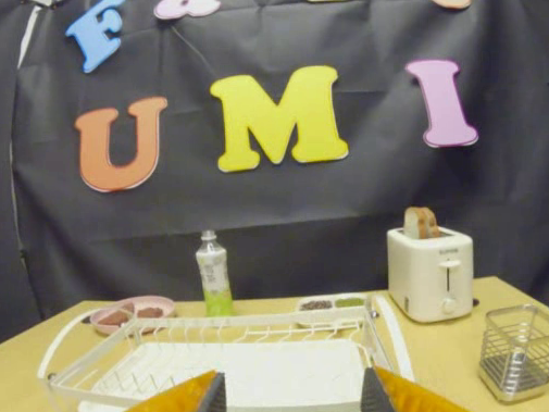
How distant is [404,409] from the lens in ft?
0.314

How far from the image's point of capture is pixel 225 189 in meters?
0.924

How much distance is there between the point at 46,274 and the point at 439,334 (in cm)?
109.9

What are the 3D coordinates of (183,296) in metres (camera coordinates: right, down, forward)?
(-0.256, 0.279, 0.916)

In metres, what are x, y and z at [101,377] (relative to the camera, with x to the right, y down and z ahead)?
(-0.262, 0.279, 0.409)

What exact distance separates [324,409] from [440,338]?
12.34 inches

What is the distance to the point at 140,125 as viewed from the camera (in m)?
0.944

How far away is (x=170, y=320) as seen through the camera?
0.534 meters

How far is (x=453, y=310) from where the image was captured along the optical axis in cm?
52.1

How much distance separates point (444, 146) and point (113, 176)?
0.933 meters

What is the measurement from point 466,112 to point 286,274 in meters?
0.736

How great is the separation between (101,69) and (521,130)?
132.2 cm

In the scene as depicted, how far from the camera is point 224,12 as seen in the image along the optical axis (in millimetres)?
944

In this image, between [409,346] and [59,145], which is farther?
[59,145]

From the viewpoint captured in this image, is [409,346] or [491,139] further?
[491,139]

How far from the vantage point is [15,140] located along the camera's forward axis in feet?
3.104

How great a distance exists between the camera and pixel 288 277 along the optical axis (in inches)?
35.33

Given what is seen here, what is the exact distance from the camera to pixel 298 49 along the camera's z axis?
3.036 feet

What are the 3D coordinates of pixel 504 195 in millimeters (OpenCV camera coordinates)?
(651, -53, 843)

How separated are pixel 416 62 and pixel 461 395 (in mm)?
966
